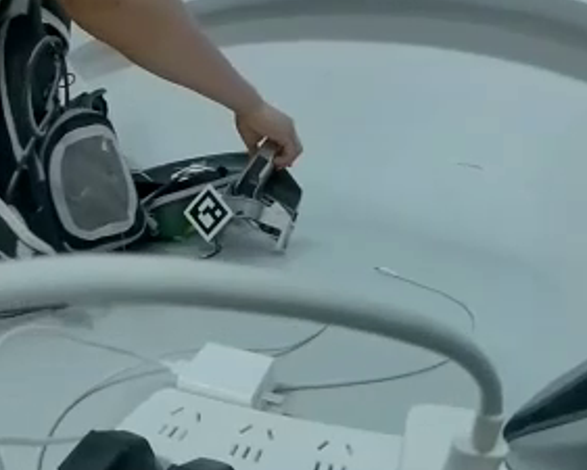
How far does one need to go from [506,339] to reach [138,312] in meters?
0.435

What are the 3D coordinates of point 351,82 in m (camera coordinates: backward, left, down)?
(-1.103, -0.168, -0.531)

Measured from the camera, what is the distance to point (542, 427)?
9.4 cm

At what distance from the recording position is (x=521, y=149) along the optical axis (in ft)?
2.627

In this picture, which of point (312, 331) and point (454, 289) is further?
point (454, 289)

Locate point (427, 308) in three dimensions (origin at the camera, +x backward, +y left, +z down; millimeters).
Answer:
(-387, -173, 93)

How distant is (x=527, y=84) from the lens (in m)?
0.775

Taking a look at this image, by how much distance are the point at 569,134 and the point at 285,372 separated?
1010mm

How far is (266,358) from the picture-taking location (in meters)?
0.220

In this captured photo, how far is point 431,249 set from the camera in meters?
0.728

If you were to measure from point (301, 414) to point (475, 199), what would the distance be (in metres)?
0.921

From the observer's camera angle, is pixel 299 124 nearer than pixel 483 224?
No

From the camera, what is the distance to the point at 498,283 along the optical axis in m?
0.528

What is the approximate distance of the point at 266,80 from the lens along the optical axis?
1.305m

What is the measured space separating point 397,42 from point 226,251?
898 mm

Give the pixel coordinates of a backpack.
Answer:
(47,153)

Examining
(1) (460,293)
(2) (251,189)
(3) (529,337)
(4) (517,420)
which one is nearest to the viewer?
(4) (517,420)

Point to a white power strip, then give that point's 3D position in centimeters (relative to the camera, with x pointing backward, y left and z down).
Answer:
(228, 435), at (-15.0, 4.1, 9.9)

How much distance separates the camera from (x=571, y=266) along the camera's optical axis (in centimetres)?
72.0
